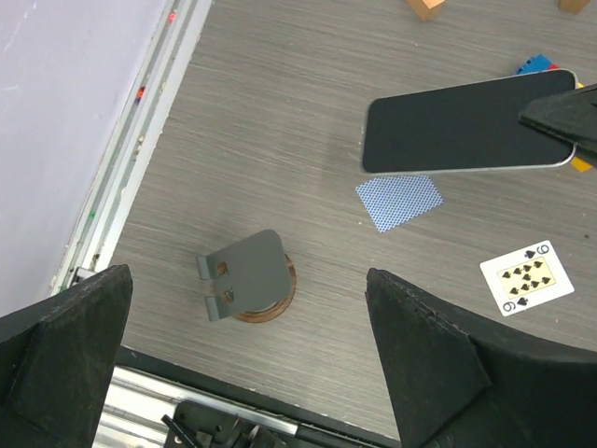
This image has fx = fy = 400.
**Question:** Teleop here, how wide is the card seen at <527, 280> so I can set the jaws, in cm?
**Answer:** around 8.7 centimeters

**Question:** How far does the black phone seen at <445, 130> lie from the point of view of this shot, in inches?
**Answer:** around 12.1 inches

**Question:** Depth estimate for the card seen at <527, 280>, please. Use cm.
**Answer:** around 45.2 centimeters

